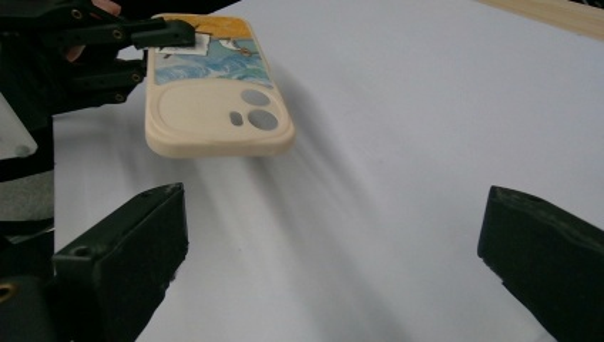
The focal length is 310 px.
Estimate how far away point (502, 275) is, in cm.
8.2
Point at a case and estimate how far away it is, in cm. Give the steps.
Location: (214, 91)
Endpoints: (147, 85), (277, 85)
Size in the image = 277 - 147 = 130 px
Real size ≈ 7.7 cm
Distance from the camera = focal length · real size / size in the image = 310 · 7.7 / 130 = 18.4 cm
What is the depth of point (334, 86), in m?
0.314
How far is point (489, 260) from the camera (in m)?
0.085
